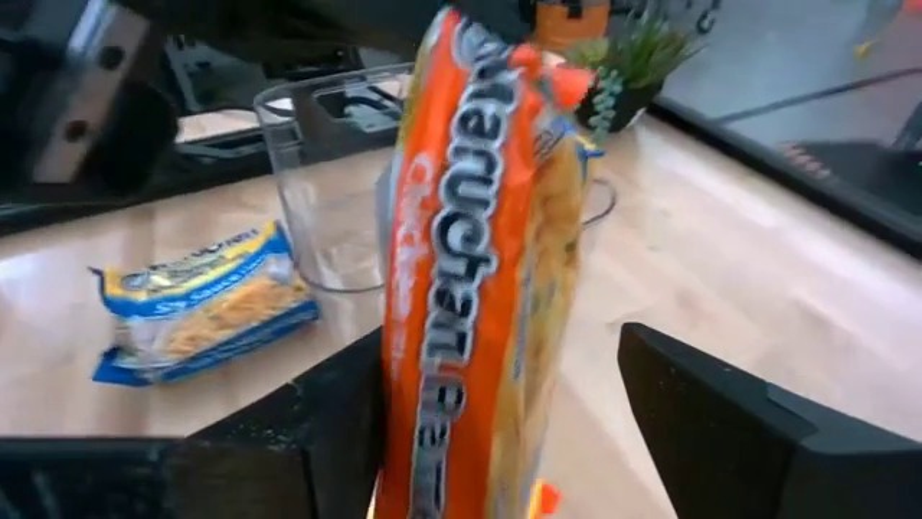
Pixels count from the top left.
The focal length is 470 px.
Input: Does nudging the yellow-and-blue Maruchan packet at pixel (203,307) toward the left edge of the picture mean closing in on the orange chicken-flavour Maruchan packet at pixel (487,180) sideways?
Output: no
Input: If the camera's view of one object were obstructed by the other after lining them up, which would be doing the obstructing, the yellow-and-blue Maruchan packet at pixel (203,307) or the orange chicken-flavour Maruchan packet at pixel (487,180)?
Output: the orange chicken-flavour Maruchan packet
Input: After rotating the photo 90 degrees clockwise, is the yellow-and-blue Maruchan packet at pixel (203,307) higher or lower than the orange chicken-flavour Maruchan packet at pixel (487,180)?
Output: higher
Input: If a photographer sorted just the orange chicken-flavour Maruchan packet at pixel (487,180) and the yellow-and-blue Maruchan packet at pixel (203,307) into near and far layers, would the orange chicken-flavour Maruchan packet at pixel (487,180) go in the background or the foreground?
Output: the foreground
